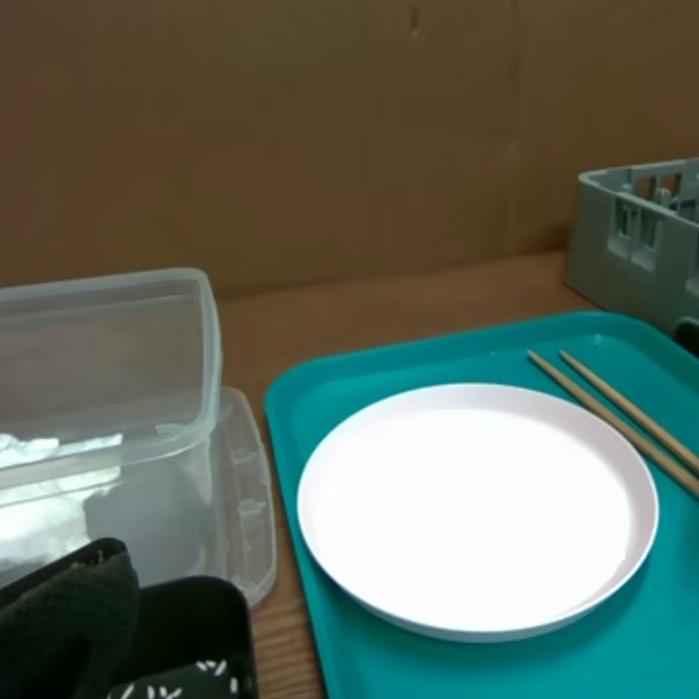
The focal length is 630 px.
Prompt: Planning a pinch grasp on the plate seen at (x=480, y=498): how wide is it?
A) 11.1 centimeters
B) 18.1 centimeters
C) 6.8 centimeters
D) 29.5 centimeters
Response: B) 18.1 centimeters

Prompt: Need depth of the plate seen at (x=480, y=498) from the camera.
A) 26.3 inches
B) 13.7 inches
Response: B) 13.7 inches

